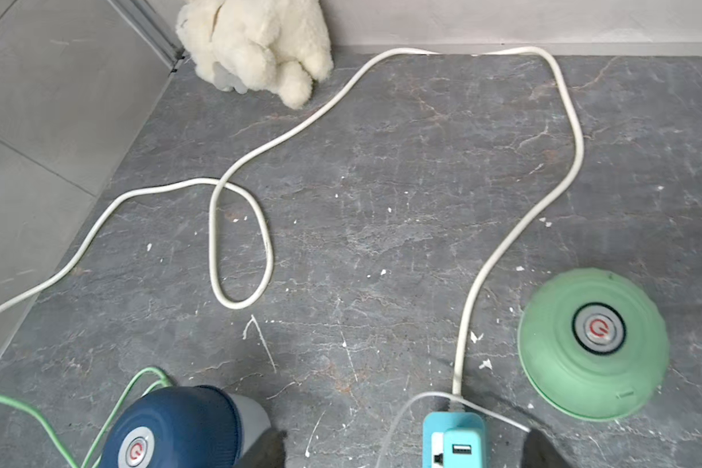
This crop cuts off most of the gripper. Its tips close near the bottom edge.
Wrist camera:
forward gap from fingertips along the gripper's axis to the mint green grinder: 11.5 cm
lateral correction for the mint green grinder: Right 10.9 cm
